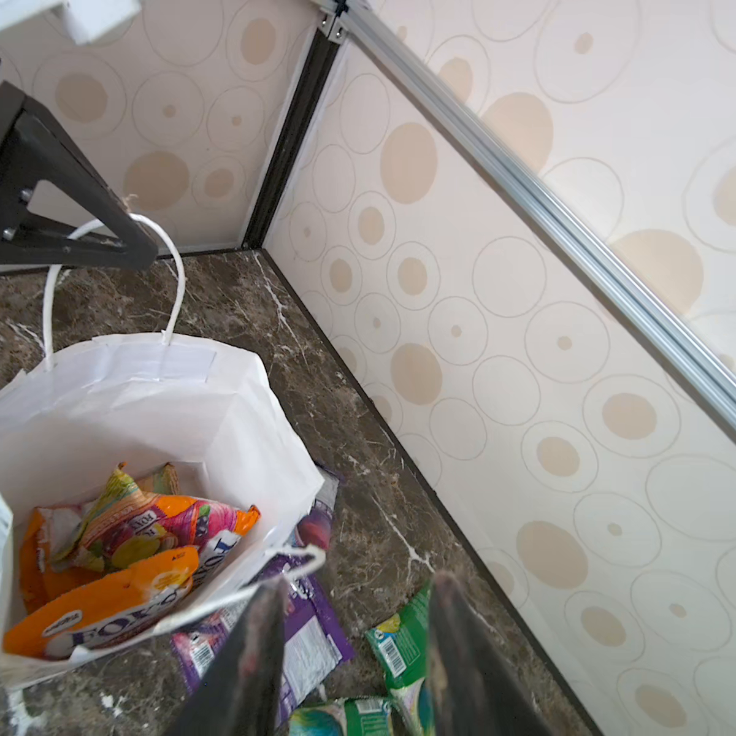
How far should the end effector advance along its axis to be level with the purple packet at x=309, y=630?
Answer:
229 millimetres
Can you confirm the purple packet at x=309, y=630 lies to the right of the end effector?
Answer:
No
